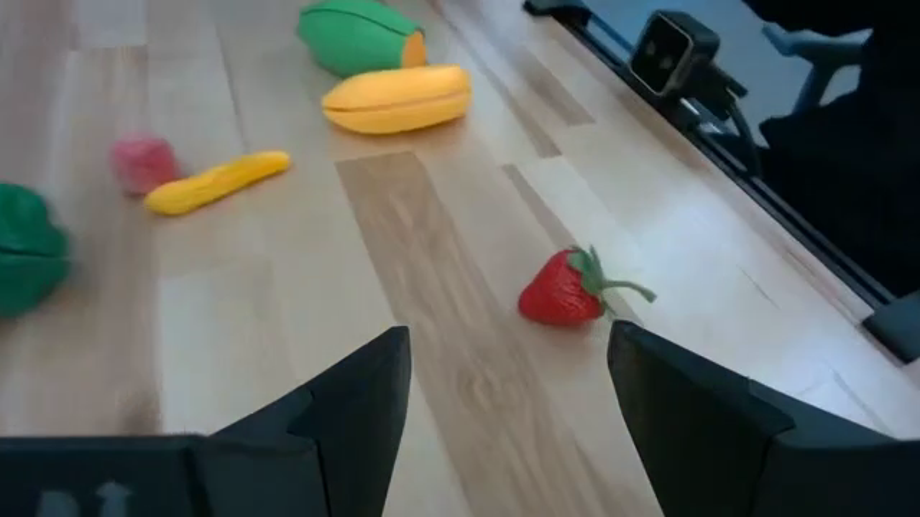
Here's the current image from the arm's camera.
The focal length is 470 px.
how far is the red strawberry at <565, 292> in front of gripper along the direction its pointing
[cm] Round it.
8cm
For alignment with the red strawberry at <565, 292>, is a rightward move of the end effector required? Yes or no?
yes
